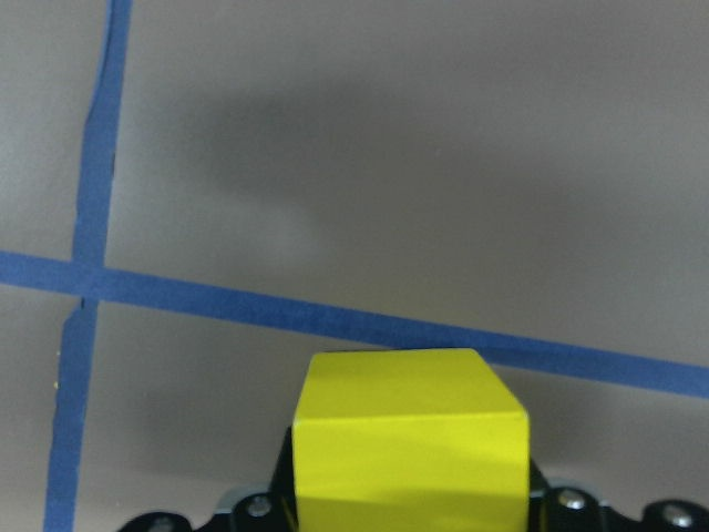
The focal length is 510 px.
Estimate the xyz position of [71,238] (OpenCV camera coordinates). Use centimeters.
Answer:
(-8.6, -0.9, 15.4)

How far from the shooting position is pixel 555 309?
157mm

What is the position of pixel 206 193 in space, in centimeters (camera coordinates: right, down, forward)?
(-4.5, -2.2, 15.2)

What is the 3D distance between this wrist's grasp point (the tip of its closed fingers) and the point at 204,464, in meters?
0.061

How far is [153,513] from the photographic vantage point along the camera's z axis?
10.9 centimetres

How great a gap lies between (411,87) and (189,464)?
134 mm

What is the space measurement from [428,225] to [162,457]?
11.0 centimetres

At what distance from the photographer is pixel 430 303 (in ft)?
0.514

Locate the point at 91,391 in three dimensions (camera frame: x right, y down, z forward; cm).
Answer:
(-8.2, 3.8, 15.9)

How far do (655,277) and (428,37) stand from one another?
0.325 feet

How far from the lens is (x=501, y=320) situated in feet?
0.517

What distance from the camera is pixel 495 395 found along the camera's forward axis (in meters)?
0.117

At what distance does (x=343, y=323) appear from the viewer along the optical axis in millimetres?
157

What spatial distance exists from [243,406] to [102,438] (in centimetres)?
4.6

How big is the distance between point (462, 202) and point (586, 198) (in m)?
0.037

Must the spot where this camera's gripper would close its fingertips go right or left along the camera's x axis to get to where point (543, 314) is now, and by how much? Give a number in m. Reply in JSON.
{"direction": "right", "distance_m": 0.044}

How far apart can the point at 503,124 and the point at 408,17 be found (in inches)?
1.62

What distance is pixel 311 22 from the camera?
0.147 meters

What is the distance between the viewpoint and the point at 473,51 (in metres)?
0.148

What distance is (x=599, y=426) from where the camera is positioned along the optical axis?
0.530ft

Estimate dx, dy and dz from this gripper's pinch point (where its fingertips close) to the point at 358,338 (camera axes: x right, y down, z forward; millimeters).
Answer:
(-12, -36, -2)
